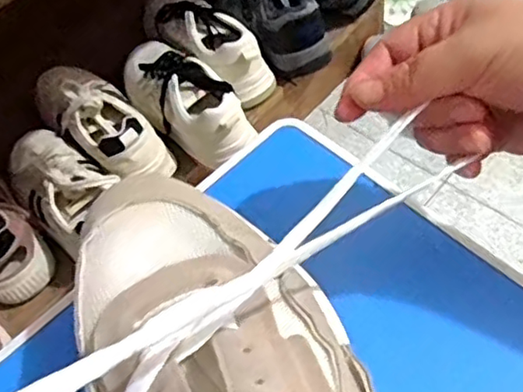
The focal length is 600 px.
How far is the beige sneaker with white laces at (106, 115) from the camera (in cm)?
76.9
